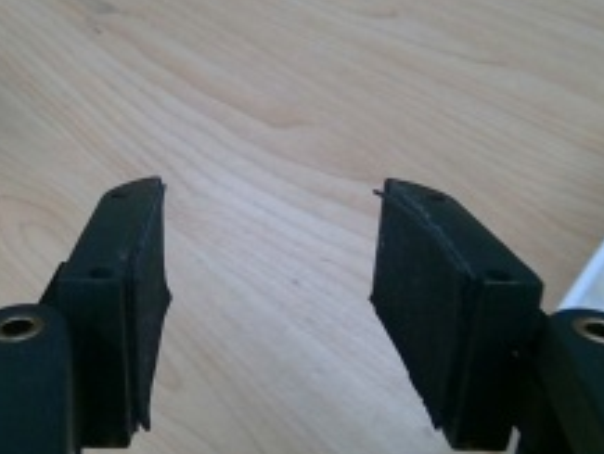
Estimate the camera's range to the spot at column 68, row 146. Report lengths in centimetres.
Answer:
27.8 centimetres.
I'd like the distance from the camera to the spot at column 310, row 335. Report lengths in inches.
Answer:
9.0 inches.
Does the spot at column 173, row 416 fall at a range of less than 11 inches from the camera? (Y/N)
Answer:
Y.
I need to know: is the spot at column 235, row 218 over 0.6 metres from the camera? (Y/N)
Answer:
N.
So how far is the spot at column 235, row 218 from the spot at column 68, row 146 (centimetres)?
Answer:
9.3 centimetres.
